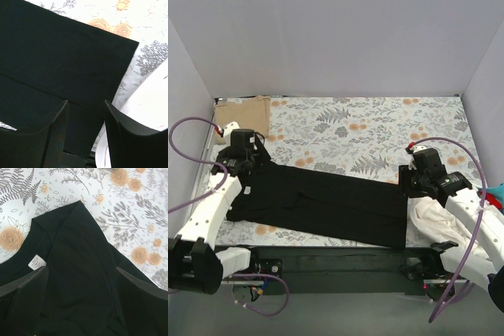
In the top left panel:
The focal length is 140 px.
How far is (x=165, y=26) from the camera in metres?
0.202

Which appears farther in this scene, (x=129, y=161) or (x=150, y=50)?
(x=150, y=50)

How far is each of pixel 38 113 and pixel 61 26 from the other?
176 mm

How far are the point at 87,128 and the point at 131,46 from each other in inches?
6.71

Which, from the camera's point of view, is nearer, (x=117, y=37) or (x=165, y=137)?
(x=165, y=137)

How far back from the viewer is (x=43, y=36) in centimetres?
24.3

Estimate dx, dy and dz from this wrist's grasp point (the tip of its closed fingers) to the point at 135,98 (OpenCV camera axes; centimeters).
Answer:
(5.5, -0.4, 0.2)

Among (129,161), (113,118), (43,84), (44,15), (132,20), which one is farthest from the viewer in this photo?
(43,84)

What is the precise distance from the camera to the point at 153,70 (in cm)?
22.2

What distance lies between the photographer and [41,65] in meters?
0.257

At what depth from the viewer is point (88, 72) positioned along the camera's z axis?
0.243 m

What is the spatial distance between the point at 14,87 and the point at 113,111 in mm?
239

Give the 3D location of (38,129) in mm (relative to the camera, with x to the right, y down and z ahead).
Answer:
(-24, 24, 73)

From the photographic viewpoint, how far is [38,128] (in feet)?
0.246

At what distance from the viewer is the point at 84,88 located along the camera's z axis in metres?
0.251

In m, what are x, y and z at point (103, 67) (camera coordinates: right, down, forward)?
(0.034, -0.028, 0.236)

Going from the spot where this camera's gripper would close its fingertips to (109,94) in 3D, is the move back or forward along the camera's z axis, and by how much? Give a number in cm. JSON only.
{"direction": "forward", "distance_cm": 9.6}

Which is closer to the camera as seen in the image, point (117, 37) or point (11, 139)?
point (11, 139)

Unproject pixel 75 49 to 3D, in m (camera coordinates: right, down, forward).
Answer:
(-0.014, -0.059, 0.237)

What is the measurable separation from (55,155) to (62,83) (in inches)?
6.99

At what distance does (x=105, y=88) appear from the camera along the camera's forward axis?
9.61 inches

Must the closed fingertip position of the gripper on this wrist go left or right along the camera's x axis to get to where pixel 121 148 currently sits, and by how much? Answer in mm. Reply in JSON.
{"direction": "right", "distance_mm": 17}

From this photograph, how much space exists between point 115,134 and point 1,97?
282 millimetres

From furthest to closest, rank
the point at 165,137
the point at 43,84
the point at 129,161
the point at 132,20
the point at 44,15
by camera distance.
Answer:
1. the point at 43,84
2. the point at 44,15
3. the point at 132,20
4. the point at 129,161
5. the point at 165,137

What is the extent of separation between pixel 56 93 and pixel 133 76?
0.469ft

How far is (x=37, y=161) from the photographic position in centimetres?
6.5

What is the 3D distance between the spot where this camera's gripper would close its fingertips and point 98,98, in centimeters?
10.5
